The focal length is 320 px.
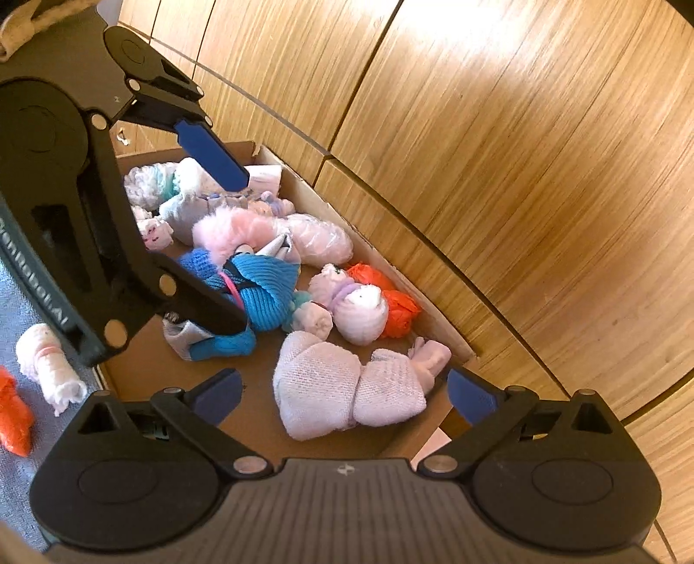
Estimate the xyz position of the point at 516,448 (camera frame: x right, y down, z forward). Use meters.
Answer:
(0.037, 0.033, 0.057)

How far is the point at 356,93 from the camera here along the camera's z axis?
209 mm

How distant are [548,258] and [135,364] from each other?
0.25 metres

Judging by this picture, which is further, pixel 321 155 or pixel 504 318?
pixel 321 155

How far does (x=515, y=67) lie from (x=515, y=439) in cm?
18.6

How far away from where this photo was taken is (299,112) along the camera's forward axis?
252 mm

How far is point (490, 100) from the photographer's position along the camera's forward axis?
5.95 inches

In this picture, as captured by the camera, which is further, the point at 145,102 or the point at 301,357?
the point at 301,357

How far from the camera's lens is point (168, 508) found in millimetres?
39

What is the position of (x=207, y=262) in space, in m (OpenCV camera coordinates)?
(-0.087, -0.019, 0.189)

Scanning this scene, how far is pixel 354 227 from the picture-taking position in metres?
0.26

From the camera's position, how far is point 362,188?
0.782ft

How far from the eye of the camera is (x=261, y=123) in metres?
0.29

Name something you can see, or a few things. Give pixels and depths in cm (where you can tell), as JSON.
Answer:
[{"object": "cardboard box", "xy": [253, 408], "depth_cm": 16.6}, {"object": "orange roll", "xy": [399, 313], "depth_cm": 22.1}, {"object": "white roll", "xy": [48, 369]}, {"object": "grey carpet", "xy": [22, 304]}]

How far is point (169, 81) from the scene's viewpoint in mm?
107

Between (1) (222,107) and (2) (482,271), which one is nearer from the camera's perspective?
(2) (482,271)

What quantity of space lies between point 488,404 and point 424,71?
0.643 feet
